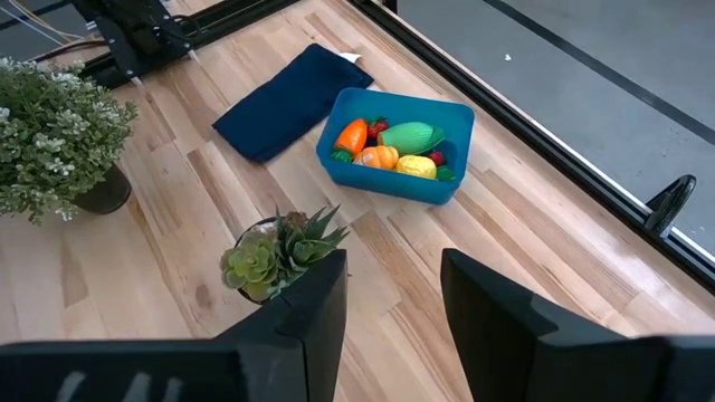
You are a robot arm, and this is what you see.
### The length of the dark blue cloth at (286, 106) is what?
The object referred to as the dark blue cloth at (286, 106) is roughly 23.1 cm long.

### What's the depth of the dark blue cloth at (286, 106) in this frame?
The dark blue cloth at (286, 106) is at a depth of 57.3 cm.

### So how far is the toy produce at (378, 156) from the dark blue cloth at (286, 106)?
Measured in 3D, the distance from the toy produce at (378, 156) to the dark blue cloth at (286, 106) is 20.2 cm.

